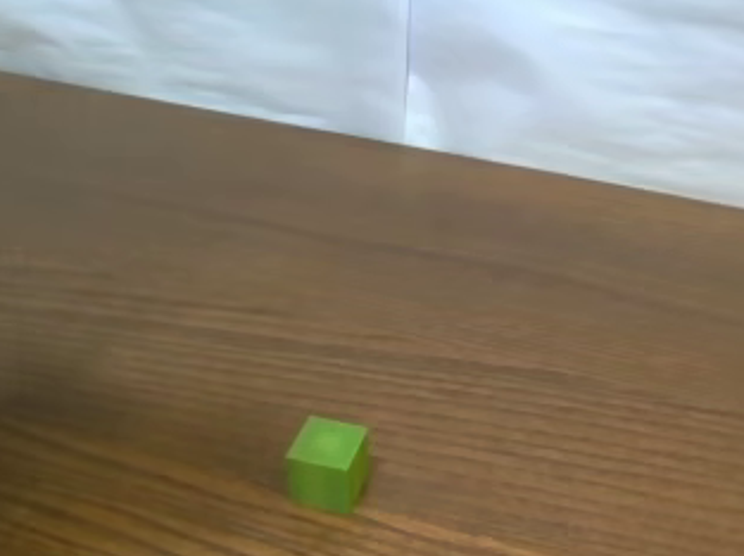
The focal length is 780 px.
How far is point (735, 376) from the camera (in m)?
0.434
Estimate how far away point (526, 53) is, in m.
0.585
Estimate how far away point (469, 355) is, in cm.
42.5
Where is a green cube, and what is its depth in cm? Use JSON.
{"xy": [331, 450], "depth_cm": 32.1}
